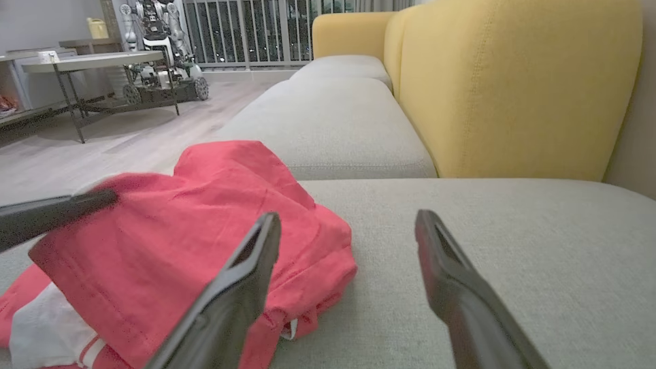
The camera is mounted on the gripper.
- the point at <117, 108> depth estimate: 2.52 m
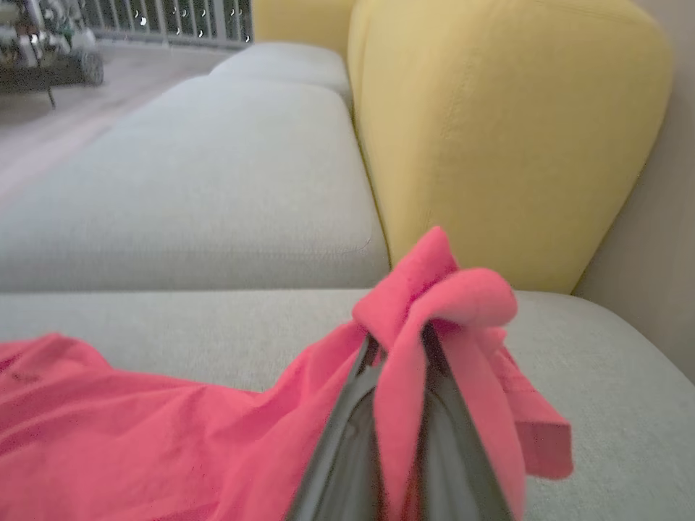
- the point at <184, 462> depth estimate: 0.17 m
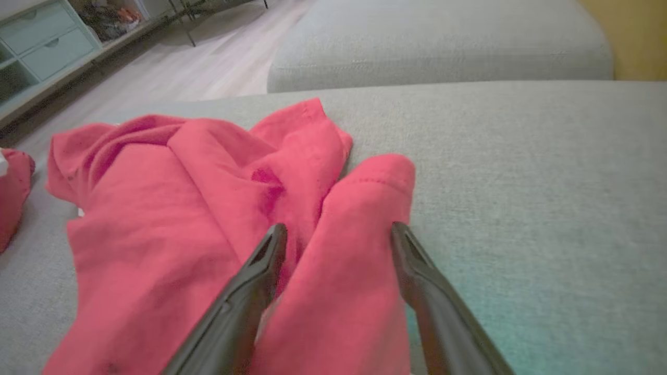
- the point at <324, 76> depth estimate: 0.42 m
